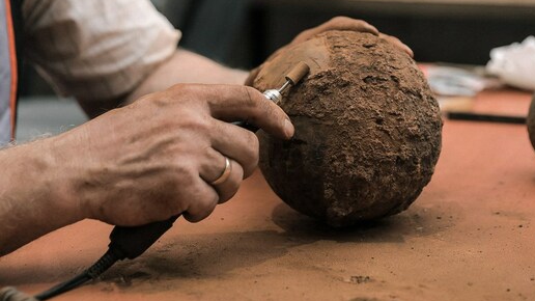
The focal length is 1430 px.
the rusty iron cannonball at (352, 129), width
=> ~14.3 centimetres
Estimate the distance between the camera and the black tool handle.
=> ~98.6 centimetres
